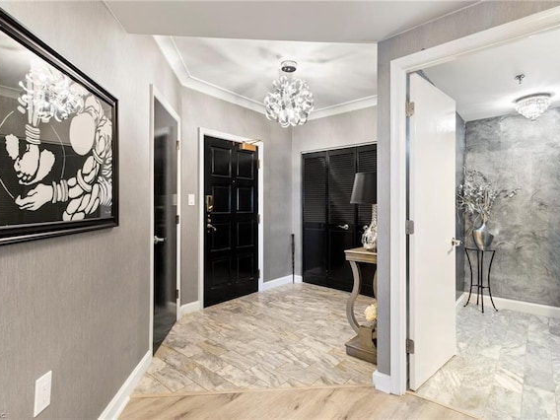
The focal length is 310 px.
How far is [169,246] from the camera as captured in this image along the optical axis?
306 cm

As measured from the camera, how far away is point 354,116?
4.32m

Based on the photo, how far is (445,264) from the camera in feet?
7.70

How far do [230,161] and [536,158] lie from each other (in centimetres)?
355

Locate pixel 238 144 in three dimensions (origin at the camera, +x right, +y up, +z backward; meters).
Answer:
(-0.54, 0.86, -4.12)

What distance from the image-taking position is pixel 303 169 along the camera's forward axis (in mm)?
4915

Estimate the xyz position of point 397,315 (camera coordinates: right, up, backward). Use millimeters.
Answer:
(753, -675, -1989)

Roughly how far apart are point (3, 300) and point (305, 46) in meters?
2.65

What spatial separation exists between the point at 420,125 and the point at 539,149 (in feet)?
7.87

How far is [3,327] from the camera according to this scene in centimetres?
109

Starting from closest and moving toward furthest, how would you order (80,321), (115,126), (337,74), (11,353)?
1. (11,353)
2. (80,321)
3. (115,126)
4. (337,74)

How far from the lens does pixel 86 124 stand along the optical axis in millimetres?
1525

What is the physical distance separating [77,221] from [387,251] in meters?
1.75

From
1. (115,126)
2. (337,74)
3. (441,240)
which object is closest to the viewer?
(115,126)

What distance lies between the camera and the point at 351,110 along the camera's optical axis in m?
4.35

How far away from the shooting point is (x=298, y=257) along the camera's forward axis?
498 centimetres

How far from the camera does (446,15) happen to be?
1.77 metres

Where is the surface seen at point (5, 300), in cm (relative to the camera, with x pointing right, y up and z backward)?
(-93, -31, -109)

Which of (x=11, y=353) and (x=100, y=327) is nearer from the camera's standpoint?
(x=11, y=353)

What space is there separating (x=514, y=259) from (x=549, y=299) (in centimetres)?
51

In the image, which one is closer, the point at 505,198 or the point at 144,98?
the point at 144,98

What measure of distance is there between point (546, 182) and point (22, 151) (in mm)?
4475
